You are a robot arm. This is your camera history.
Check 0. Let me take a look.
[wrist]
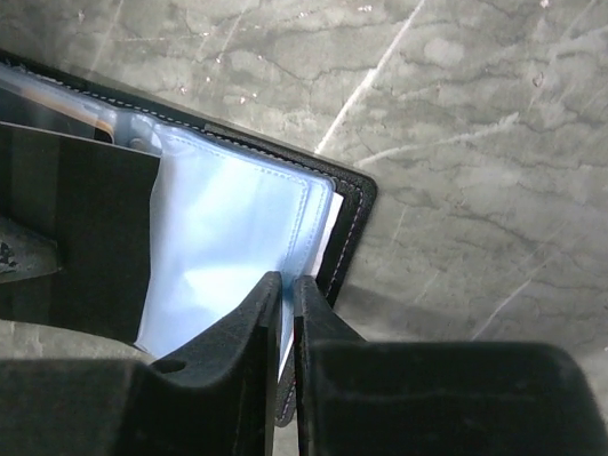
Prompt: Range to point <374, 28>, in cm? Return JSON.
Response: {"value_cm": 12.2}

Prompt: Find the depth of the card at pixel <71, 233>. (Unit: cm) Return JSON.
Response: {"value_cm": 15.9}

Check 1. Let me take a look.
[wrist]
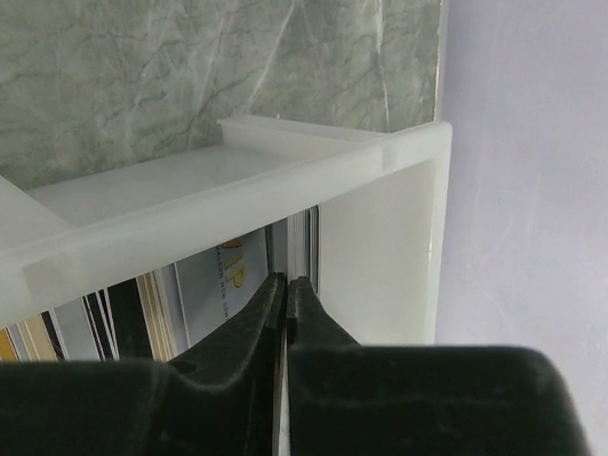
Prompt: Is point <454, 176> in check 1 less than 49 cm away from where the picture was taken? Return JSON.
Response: {"value": true}

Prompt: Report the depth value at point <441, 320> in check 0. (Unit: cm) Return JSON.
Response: {"value_cm": 14.9}

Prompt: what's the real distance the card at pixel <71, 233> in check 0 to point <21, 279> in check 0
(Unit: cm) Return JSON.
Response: {"value_cm": 2.3}

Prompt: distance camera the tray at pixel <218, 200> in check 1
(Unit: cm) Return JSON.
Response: {"value_cm": 9.8}

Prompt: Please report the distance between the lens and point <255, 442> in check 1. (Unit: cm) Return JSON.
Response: {"value_cm": 6.6}

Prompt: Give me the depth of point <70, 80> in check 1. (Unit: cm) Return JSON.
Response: {"value_cm": 13.5}

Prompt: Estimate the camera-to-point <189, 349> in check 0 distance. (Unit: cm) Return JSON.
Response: {"value_cm": 8.6}

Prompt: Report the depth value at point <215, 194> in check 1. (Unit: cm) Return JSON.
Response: {"value_cm": 9.8}

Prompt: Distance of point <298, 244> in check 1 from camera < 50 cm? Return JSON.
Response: {"value": true}

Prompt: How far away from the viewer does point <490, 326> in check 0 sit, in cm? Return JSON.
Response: {"value_cm": 14.5}

